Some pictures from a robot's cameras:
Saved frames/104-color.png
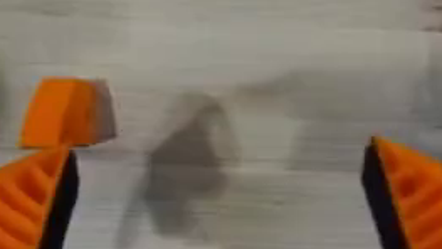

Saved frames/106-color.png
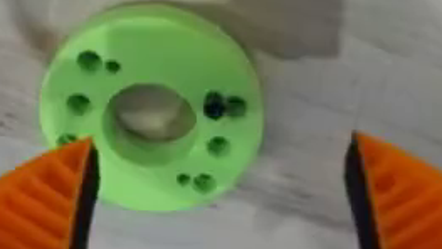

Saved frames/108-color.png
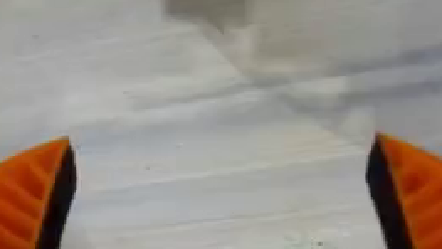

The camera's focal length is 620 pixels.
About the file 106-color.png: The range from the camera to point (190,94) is 23.5 cm.
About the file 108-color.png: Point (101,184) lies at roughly 42.9 cm from the camera.
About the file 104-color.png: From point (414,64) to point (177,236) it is 18.5 cm.
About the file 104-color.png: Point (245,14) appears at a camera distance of 39.2 cm.
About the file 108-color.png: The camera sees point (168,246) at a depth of 44.9 cm.
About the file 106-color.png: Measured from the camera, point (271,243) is 29.8 cm away.
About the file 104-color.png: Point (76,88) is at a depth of 34.3 cm.
